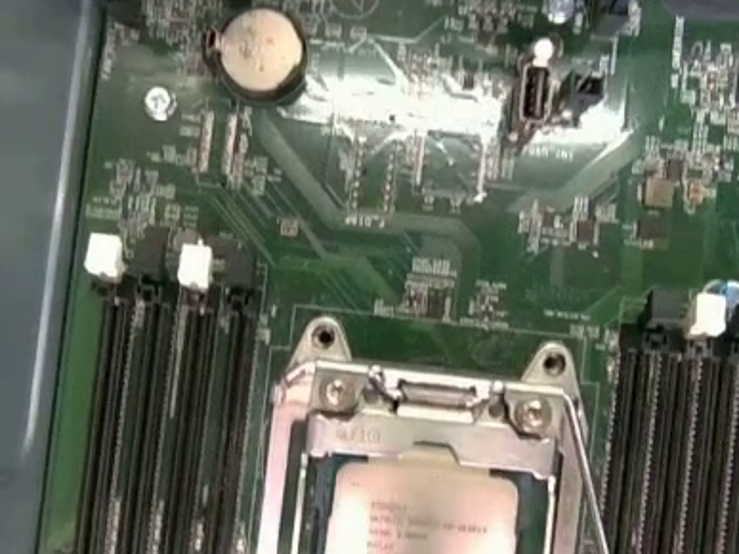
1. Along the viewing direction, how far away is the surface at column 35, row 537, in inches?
7.0in.
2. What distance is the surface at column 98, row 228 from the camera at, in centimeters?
18.4cm.
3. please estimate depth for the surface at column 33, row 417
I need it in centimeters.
17.3cm.
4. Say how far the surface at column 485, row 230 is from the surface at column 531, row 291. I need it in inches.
0.7in.
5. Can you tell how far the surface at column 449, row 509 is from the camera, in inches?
6.7in.
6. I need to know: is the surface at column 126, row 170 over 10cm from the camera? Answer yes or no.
Yes.
